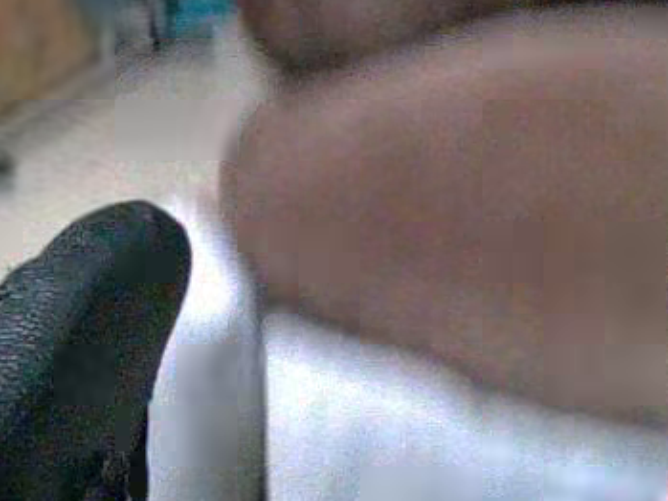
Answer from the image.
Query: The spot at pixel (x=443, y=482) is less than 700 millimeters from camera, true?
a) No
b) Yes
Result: b
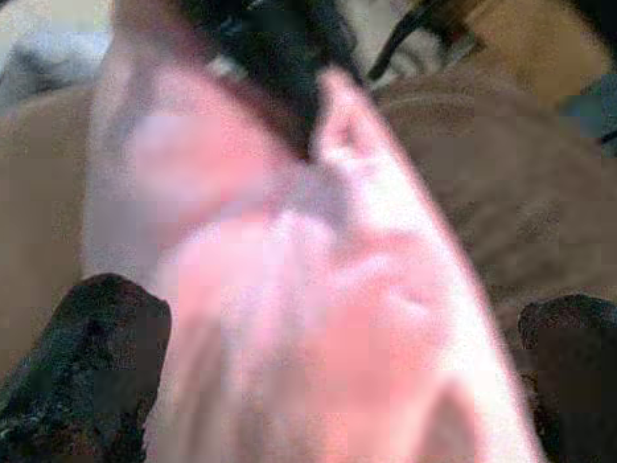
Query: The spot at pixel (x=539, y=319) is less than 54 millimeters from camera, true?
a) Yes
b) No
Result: b
